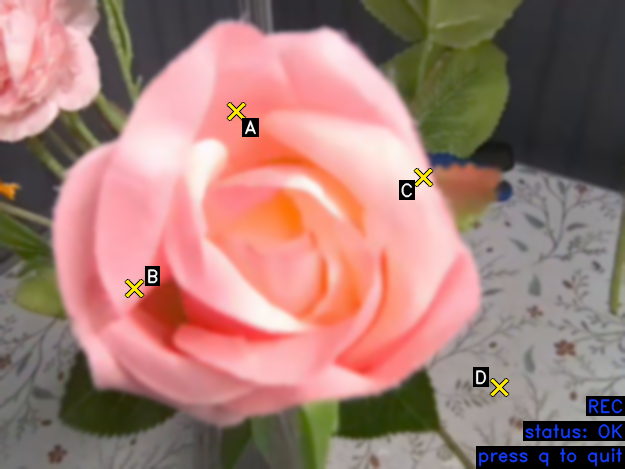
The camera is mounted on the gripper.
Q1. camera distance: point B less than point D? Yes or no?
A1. yes

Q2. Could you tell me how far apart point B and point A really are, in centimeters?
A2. 2.6

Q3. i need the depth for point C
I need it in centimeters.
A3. 7.7

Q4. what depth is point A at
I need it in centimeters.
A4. 8.0

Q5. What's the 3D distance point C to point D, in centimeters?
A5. 51.1

